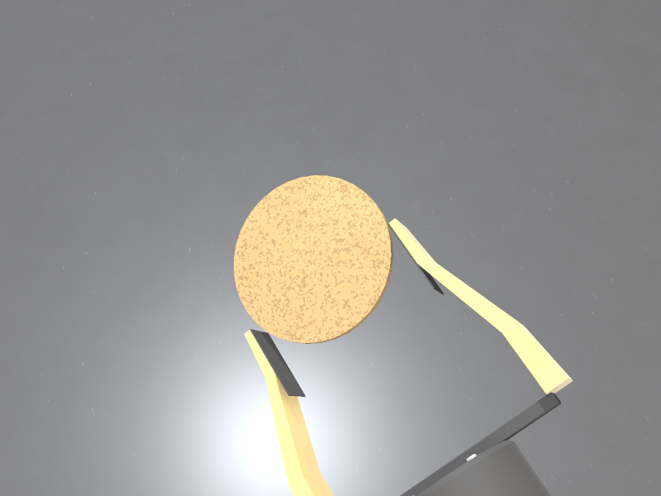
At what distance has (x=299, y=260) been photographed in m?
0.416

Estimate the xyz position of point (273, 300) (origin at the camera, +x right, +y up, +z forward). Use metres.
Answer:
(-0.030, -0.028, 0.417)

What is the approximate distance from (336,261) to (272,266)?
0.037 metres

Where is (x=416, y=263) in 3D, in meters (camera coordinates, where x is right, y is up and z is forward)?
(0.042, -0.007, 0.383)

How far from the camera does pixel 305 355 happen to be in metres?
1.237

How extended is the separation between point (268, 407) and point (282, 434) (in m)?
0.815

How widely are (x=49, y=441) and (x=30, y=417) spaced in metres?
0.054

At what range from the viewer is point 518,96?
1558 mm

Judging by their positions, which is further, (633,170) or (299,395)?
(633,170)

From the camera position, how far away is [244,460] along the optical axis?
1142 mm

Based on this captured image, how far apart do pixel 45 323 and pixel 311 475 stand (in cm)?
100.8

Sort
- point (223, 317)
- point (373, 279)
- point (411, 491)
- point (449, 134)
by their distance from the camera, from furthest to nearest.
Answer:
point (449, 134)
point (223, 317)
point (373, 279)
point (411, 491)

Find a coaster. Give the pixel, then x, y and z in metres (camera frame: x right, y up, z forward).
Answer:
(313, 259), at (-0.009, -0.006, 0.413)

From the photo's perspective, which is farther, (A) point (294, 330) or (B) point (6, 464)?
(B) point (6, 464)

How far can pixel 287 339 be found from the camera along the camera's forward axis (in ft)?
1.345

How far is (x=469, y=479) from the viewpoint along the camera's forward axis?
334mm

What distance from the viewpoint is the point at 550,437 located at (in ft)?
3.760

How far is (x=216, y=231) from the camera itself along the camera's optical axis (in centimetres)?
138.6
